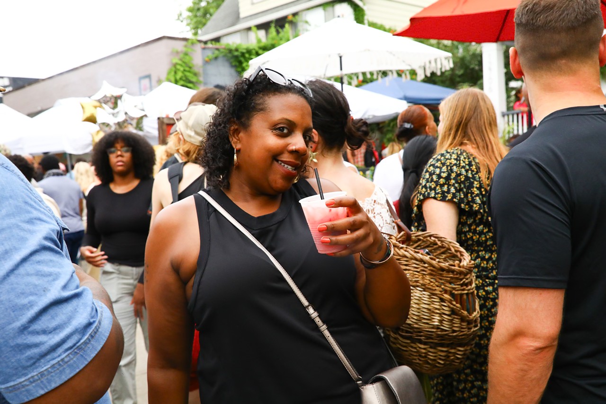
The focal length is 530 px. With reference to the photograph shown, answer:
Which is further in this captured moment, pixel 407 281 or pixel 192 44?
pixel 192 44

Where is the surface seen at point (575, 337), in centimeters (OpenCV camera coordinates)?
(86, 43, 167)

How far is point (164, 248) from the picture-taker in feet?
6.54

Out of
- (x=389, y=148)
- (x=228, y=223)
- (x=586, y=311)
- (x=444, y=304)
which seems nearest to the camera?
(x=586, y=311)

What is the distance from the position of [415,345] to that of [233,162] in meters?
1.17

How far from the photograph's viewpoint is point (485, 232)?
3129 millimetres

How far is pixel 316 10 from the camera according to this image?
67.4 feet

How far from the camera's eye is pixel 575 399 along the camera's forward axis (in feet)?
5.41

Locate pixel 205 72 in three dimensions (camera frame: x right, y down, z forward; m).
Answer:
(-3.12, -4.15, 17.06)

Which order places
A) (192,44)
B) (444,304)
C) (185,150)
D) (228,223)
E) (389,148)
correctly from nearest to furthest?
1. (228,223)
2. (444,304)
3. (185,150)
4. (389,148)
5. (192,44)

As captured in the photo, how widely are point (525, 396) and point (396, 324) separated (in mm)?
549

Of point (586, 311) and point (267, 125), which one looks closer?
point (586, 311)

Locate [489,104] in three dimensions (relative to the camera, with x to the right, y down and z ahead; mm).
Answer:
(1206, -630, 3445)

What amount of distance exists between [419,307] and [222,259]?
1.00 metres

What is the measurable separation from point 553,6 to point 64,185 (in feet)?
25.2

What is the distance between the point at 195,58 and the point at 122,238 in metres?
13.5

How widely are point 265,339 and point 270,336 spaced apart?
0.02m

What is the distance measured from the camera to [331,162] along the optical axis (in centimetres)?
316

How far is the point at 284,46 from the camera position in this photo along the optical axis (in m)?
6.57

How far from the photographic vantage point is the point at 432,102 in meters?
13.2

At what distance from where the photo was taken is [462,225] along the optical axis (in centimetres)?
315

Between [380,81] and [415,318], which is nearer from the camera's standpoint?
[415,318]

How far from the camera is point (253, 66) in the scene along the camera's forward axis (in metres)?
6.76
